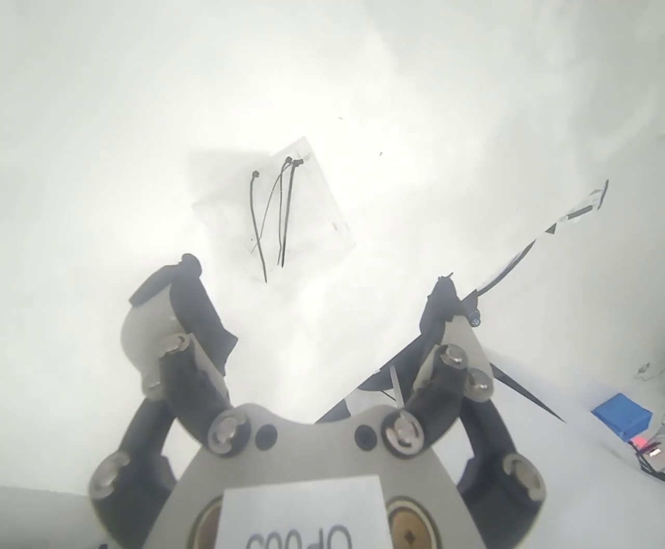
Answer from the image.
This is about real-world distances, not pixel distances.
The straight-line distance between point [134, 276] and point [188, 168] is 10.9 centimetres.
From the viewpoint of this photo, point [188, 168] is 18.6 centimetres away.
The camera sees point [477, 153] at a depth of 23.7 centimetres.
Looking through the camera, point [184, 167] is about 18.5 centimetres away.
Of point [134, 276] and point [278, 73], the one in front from the camera's view is point [278, 73].
Straight-line distance, point [83, 297] to point [184, 167]: 14.9 centimetres.
distance from point [278, 73] to point [407, 169] is roughly 13.7 centimetres
